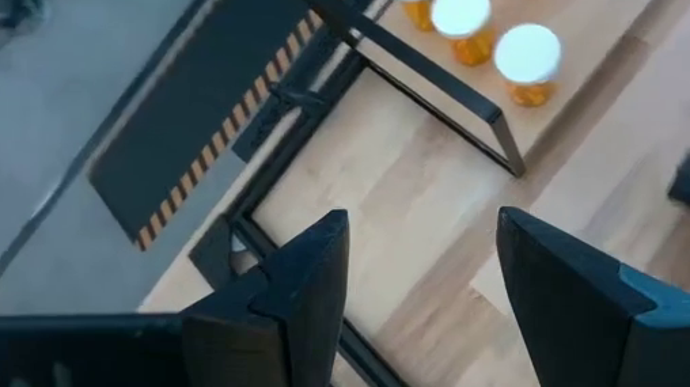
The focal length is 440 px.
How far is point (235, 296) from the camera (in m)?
0.064
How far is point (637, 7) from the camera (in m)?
0.358
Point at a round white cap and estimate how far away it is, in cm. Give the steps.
Position in the image: (527, 54)
Edges: (495, 53), (560, 53)
Apparent size = 560 - 495 = 65 px
Actual size ≈ 4.4 cm
Depth = focal length · actual size / apparent size = 440 · 4.4 / 65 = 29.8 cm
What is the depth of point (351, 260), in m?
0.440
